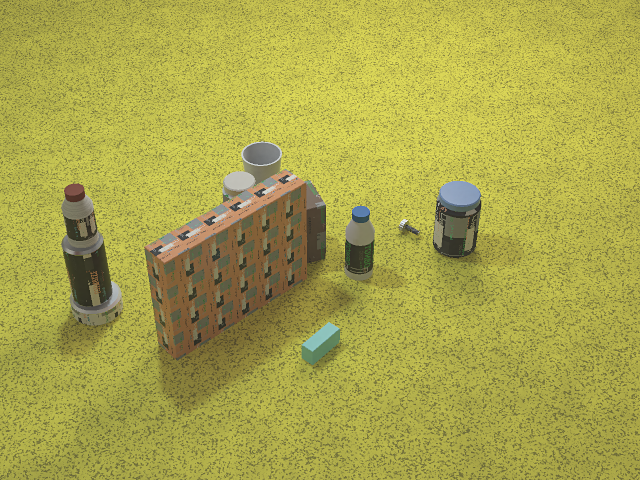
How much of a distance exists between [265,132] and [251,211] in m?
0.555

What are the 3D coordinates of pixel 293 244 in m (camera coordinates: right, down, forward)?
(-0.044, 0.007, 1.730)

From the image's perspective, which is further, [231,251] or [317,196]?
[317,196]

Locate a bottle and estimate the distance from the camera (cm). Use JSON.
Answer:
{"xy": [79, 217], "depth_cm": 159.3}

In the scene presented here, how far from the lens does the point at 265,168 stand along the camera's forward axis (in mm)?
1888

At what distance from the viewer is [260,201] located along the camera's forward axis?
64.28 inches

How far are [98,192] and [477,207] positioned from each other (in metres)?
0.724

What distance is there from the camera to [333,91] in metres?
2.255

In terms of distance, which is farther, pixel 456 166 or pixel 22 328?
pixel 456 166

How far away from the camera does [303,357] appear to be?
5.461 ft

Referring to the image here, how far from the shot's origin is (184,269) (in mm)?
1564

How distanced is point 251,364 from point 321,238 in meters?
0.277

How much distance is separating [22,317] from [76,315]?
0.097m

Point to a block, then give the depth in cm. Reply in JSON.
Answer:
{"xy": [320, 343], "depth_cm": 165.0}

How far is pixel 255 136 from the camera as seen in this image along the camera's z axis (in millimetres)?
2129

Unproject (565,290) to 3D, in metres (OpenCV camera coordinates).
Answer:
(0.423, 0.087, 1.789)

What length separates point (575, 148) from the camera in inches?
82.68

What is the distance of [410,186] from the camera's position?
2.006 metres

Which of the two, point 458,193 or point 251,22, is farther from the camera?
point 251,22
